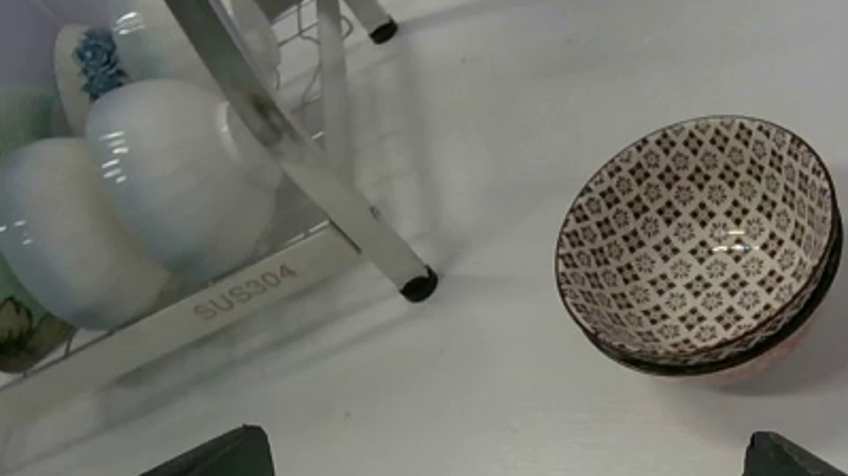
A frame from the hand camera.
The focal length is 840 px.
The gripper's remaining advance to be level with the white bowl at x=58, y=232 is 255 millimetres.
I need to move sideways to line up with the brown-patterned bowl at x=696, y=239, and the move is 80 millimetres to the right.
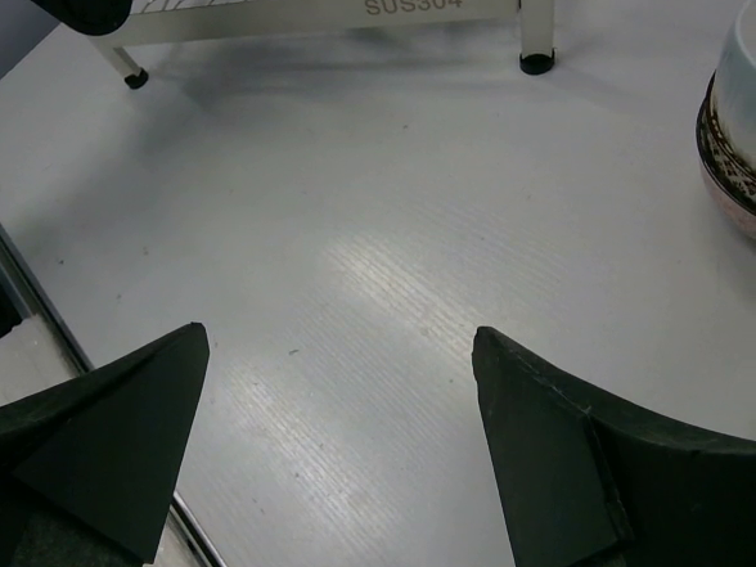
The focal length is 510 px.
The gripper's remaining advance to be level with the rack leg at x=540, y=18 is 251 millimetres.
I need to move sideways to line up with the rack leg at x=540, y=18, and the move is 122 millimetres to the right.
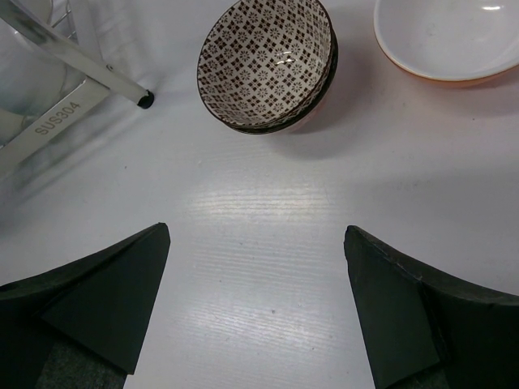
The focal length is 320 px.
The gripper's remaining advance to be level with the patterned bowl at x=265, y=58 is 206 millimetres.
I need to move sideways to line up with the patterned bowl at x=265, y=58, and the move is 3 millimetres to the right.
